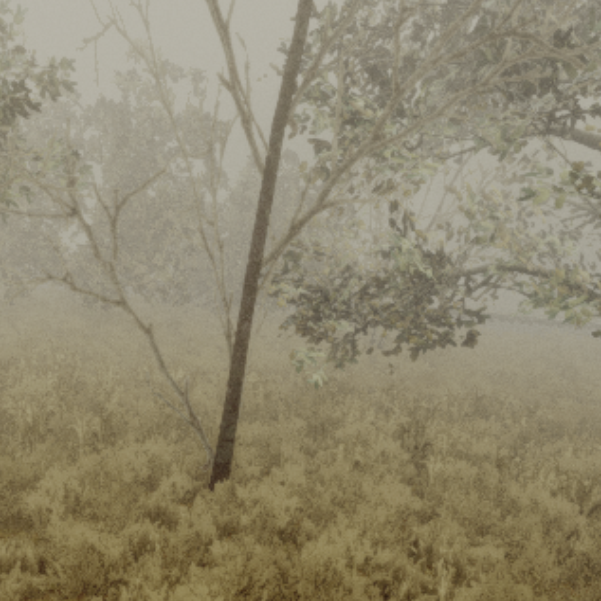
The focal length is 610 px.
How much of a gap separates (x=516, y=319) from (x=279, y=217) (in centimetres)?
1470

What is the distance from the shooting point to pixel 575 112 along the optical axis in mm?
8081

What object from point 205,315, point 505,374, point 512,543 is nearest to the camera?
point 512,543

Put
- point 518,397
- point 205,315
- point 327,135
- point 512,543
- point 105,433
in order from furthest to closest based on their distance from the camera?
1. point 327,135
2. point 205,315
3. point 518,397
4. point 105,433
5. point 512,543

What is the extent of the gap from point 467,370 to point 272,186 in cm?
1103

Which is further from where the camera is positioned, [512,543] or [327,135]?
[327,135]

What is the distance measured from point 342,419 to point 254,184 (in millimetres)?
12920

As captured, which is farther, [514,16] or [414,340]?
[414,340]

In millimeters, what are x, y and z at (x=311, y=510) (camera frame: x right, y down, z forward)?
(108, 2284, 6310)

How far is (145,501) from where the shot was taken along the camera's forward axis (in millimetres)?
5807

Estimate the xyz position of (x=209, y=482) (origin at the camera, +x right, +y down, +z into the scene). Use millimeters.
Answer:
(-1128, 2251, 7104)

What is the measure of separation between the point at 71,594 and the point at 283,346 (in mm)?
12477

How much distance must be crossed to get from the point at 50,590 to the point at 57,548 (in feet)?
1.14

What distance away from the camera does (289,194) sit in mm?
21283

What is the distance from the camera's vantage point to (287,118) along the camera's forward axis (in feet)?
21.0

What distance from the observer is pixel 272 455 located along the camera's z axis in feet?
26.6

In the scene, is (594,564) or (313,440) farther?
(313,440)

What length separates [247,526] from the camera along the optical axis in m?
5.62

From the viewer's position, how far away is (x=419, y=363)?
15336 millimetres

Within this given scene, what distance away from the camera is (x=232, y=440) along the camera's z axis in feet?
21.7

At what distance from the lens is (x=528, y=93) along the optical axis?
808 centimetres

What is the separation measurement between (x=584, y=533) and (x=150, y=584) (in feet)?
15.0

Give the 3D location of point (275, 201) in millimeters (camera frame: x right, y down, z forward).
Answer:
(-968, -3133, 21187)
